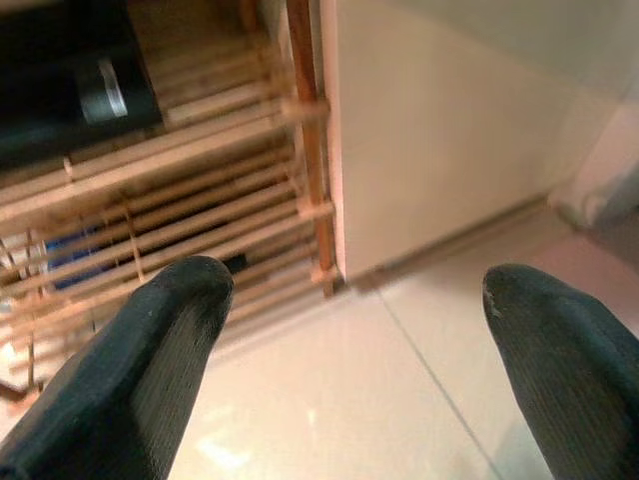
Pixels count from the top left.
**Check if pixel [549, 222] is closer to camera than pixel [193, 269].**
nope

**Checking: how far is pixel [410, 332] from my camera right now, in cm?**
77.2cm

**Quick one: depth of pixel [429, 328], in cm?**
77.5cm

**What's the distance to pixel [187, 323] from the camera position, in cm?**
7.4cm

